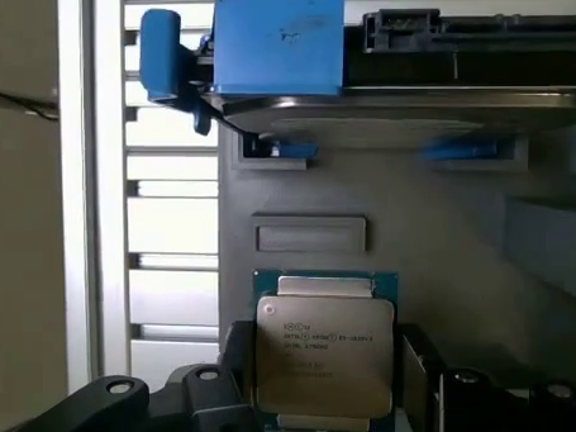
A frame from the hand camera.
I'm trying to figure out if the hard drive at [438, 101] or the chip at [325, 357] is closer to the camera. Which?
The hard drive
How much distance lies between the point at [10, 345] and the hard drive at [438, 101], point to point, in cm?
Roughly 130.8 centimeters
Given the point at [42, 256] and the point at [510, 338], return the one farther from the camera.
The point at [42, 256]
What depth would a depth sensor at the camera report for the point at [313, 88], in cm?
Roughly 9.4 centimeters
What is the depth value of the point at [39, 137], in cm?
Roughly 110.2 centimeters
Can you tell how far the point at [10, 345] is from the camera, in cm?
Roughly 117.0 centimeters
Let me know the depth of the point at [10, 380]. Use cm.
Roughly 118.0 centimeters
